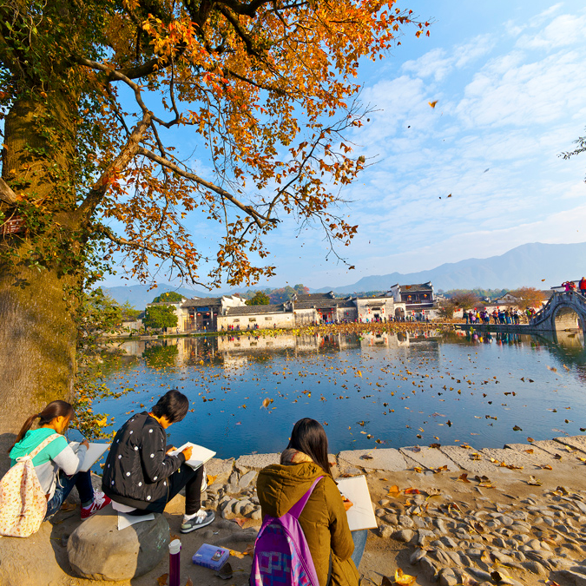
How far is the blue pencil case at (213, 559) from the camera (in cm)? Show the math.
Opposite edges: (196, 551), (226, 561)
True size ~ 30.5 cm
Size in the image = sqrt((226 - 196)**2 + (561 - 551)**2) = 32 px
Focal length ~ 320 px
Distance = focal length * true size / size in the image = 320 * 30.5 / 32 = 305.0 cm
